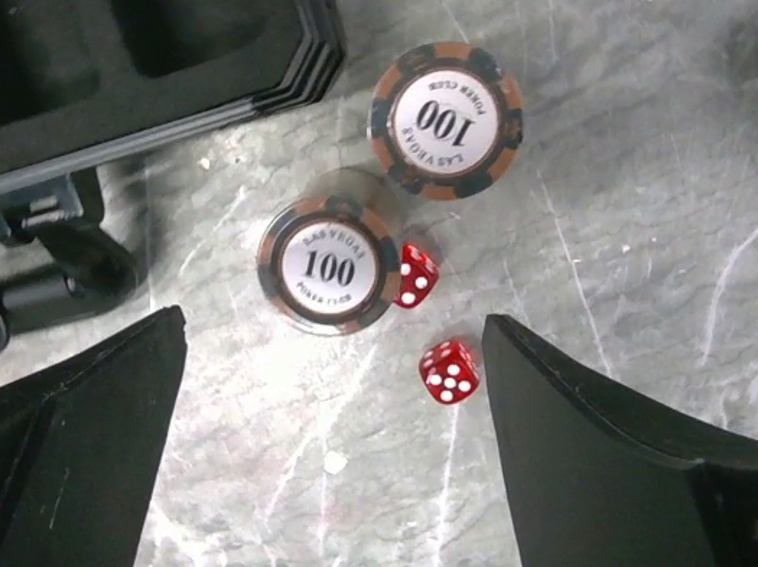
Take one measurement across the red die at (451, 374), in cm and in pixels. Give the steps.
Physical size ≈ 2.2 cm
Edge pixels: (437, 345), (464, 399)
Apparent size = √((464 - 437)² + (399 - 345)²) = 60 px
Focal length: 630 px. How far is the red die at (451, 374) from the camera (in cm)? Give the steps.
Depth = focal length × physical size / apparent size = 630 × 2.2 / 60 = 23.1 cm
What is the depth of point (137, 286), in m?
0.255
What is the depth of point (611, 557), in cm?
7.4
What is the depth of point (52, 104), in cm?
20.6
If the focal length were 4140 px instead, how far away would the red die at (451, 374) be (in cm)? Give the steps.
Depth = focal length × physical size / apparent size = 4140 × 2.2 / 60 = 151.8 cm
